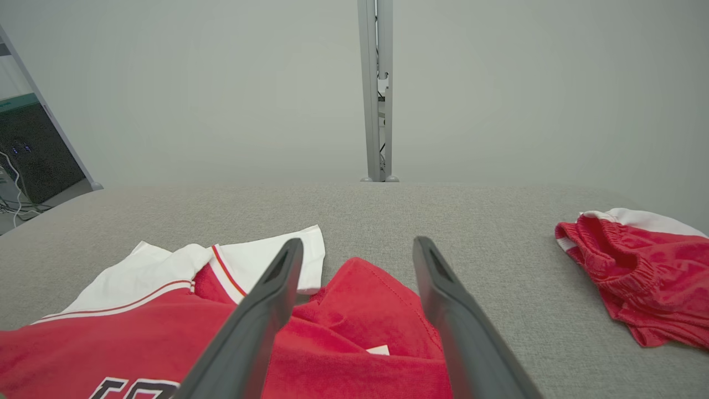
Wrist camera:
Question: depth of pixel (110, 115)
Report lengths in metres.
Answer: 0.781 m

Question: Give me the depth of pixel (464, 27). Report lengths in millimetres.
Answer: 557 mm

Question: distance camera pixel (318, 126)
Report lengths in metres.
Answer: 0.719 m

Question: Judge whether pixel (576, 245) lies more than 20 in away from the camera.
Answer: Nope

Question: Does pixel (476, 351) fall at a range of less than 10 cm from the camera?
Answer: Yep

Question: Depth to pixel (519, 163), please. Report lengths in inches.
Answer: 27.5 in

